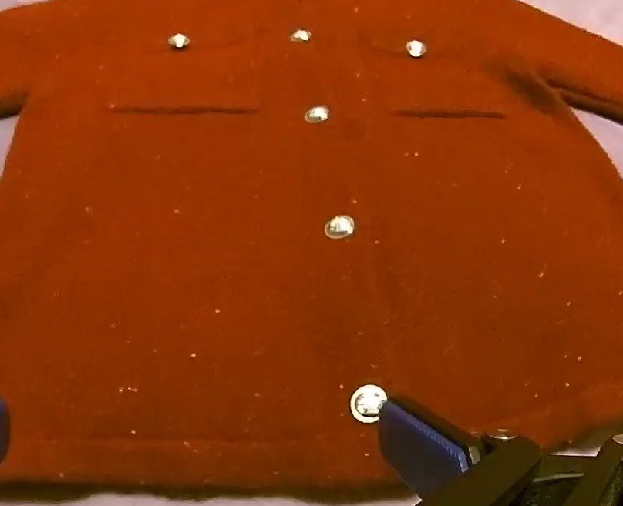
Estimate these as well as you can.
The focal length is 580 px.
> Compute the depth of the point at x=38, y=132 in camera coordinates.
roughly 359 mm
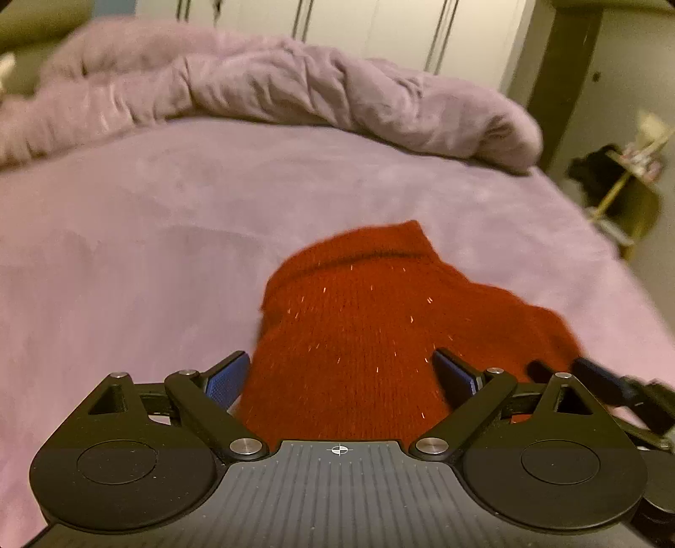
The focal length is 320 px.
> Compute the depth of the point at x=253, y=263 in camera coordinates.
roughly 260 mm
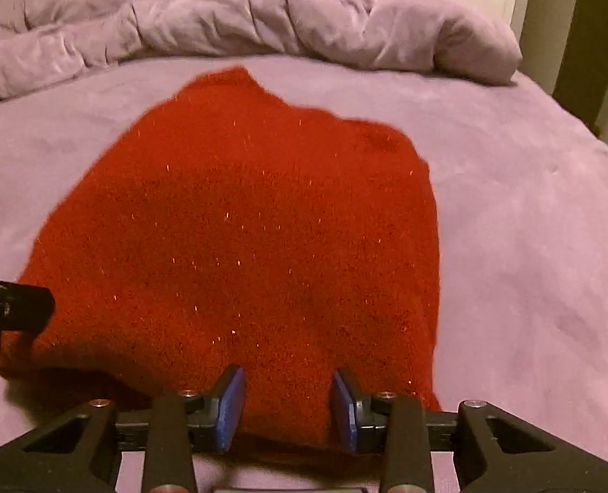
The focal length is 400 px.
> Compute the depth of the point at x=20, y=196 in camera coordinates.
roughly 337 mm
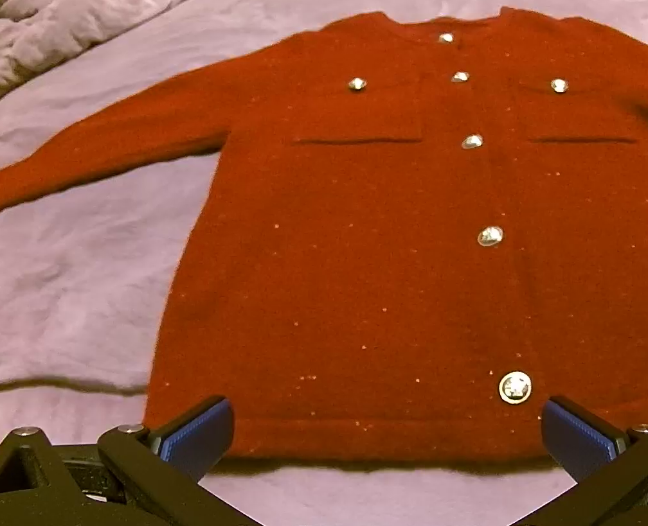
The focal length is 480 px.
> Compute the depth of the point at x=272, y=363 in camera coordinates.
roughly 281 mm
